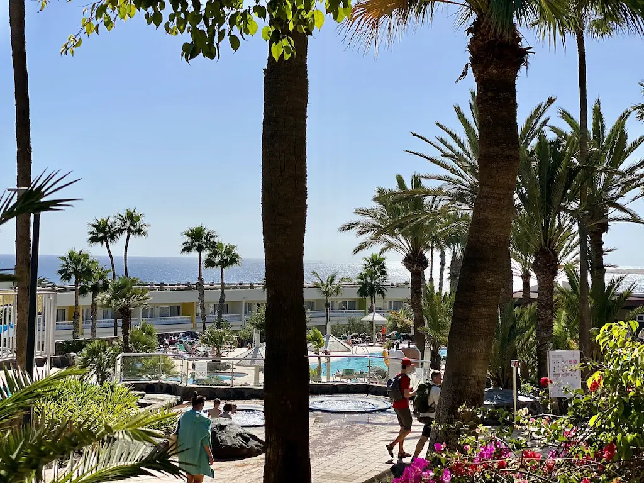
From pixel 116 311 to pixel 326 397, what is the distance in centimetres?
2380

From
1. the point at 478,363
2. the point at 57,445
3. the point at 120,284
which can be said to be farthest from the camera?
the point at 120,284

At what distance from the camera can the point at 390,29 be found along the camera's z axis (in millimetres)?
7605

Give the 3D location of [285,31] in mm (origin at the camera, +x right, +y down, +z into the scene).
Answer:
(-309, -1764, 5223)

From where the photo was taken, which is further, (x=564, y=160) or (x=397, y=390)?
(x=564, y=160)

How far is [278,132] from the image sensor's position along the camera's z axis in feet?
20.0

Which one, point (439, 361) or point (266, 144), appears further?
point (439, 361)

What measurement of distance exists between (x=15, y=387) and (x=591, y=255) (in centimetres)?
1820

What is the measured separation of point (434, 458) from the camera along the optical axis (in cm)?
507

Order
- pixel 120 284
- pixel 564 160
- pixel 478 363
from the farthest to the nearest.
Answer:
pixel 120 284 → pixel 564 160 → pixel 478 363

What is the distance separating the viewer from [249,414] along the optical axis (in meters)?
14.4

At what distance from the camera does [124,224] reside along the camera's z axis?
52.5 m

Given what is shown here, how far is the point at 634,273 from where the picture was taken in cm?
2811

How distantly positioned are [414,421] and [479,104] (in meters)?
8.49

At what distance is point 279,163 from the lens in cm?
609

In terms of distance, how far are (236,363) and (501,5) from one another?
543 inches

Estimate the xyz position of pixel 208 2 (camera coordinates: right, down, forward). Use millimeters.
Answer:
(-797, -1680, 4359)

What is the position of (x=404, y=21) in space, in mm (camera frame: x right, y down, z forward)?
(998, -2672, 7547)

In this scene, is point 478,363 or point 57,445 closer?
point 57,445

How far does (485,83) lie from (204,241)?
48.5 meters

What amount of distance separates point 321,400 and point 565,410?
5.77 m

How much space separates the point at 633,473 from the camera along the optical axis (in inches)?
140

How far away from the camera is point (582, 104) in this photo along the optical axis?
1457 centimetres
